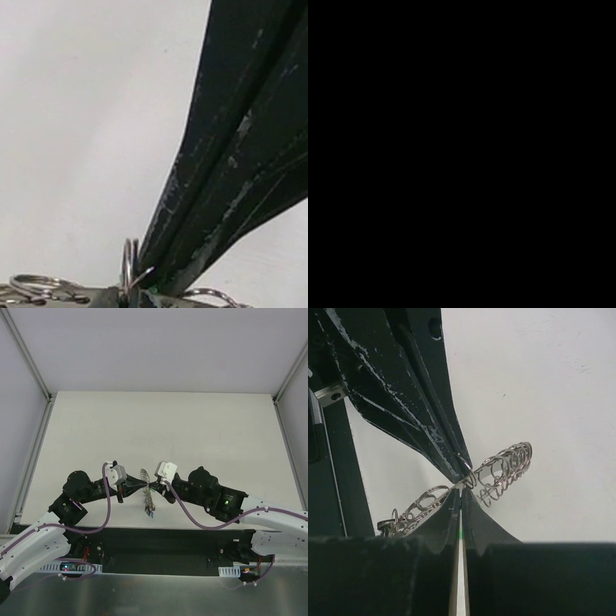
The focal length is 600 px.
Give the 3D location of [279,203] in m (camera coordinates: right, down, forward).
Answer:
(0.035, 0.014, 0.167)

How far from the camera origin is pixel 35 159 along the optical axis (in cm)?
47.3

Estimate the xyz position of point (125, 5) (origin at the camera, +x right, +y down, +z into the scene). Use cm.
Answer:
(-2.9, -14.7, 62.4)

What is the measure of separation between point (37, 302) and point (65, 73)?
39.9 centimetres

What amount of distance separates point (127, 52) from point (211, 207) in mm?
444

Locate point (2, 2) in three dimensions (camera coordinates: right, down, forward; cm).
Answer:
(-15.6, -15.4, 63.1)

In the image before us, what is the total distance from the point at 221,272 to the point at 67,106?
206mm

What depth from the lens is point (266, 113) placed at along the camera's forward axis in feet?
0.429

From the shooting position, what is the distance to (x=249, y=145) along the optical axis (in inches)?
5.26

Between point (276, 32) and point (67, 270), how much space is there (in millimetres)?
302

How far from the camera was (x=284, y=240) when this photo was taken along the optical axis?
42.0 cm

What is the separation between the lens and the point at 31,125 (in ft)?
1.641

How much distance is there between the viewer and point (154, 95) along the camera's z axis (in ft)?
1.729

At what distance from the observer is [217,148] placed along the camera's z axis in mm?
138

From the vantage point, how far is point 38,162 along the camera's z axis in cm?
47.1

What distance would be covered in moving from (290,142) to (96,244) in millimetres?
299

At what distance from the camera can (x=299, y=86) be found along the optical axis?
0.126m

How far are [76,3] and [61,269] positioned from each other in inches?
12.69
